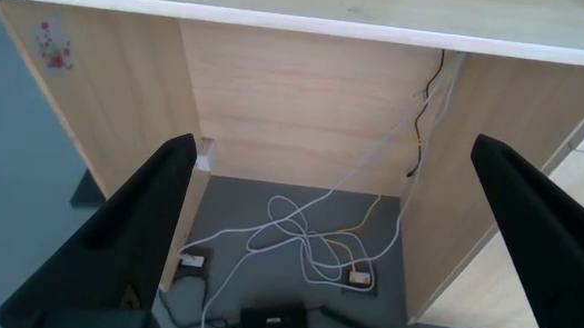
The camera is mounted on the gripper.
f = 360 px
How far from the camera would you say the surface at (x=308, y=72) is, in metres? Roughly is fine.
Maybe 1.02 m.
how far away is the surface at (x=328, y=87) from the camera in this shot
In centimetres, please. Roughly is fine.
Somewhere near 104 cm.
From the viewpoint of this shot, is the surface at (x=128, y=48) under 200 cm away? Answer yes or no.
yes
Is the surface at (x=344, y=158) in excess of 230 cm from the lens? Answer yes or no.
no
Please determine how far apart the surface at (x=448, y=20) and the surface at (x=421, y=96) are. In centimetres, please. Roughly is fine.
Around 63 cm, point to point.
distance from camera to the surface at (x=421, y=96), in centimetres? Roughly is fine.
It's 101 cm away.
